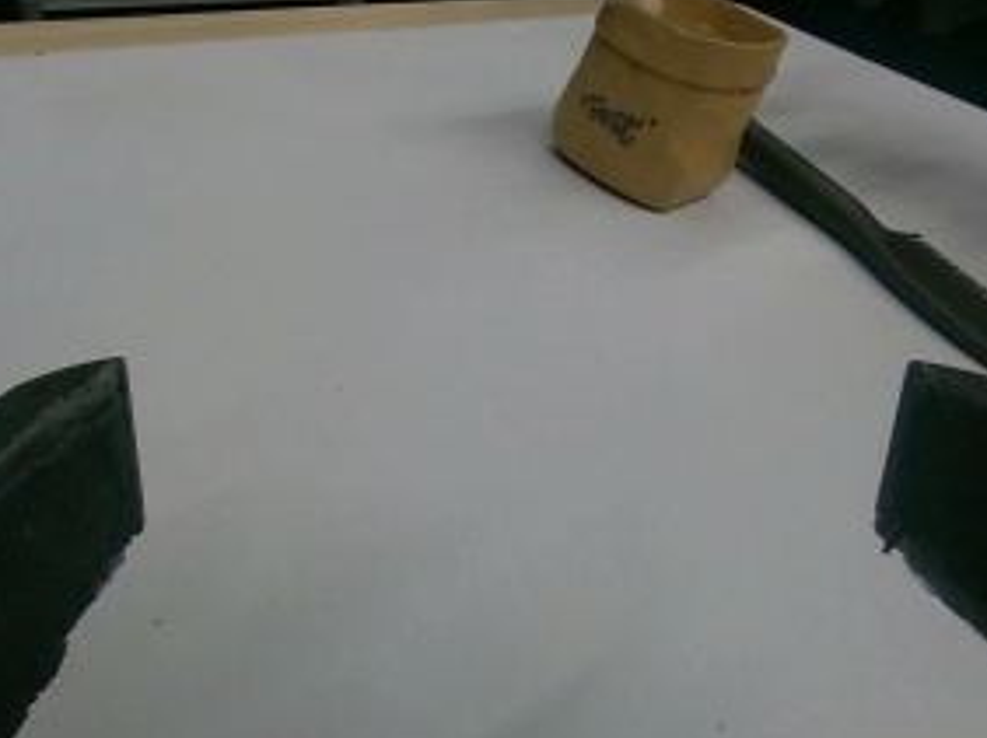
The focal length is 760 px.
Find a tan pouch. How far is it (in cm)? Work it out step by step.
Position in the image: (673, 71)
Opposite edges: (583, 56), (742, 129)
Size in pixels = √((742 − 583)² + (129 − 56)²) = 175 px
Actual size ≈ 7.5 cm
Depth = focal length × actual size / size in pixels = 760 × 7.5 / 175 = 32.6 cm
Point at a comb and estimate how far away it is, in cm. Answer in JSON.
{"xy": [943, 295], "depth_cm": 31.1}
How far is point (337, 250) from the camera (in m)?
0.273
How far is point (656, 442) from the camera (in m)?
0.228
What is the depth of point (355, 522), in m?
0.186
